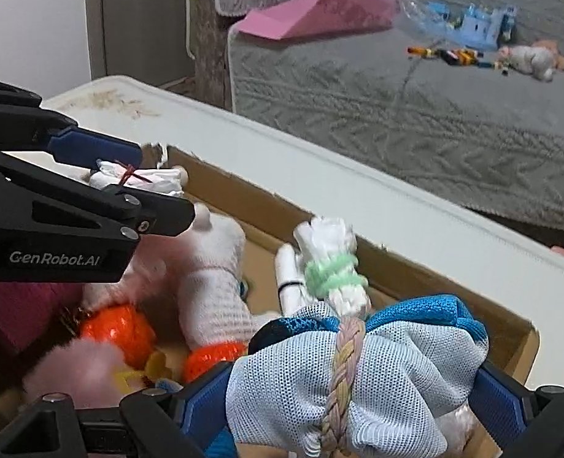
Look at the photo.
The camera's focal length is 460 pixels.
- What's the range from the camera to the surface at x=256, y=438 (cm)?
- about 11.3 cm
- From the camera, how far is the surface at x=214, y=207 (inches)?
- about 13.8 in
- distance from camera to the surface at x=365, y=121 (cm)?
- about 107.5 cm
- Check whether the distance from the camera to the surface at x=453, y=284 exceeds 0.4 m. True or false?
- false
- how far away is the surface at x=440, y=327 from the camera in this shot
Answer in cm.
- about 11.9 cm
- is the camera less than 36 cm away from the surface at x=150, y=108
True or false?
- false
